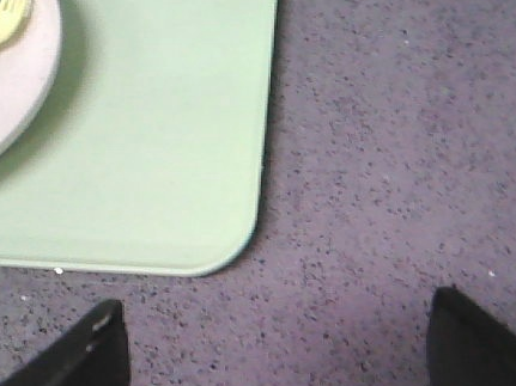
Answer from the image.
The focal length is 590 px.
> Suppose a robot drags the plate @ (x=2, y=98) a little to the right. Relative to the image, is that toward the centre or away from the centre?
toward the centre
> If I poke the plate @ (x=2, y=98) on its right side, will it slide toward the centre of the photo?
no
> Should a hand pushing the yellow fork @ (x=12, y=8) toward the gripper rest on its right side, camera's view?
no
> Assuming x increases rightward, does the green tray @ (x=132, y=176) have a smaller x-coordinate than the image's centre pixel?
yes
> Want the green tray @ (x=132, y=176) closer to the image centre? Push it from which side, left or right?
left
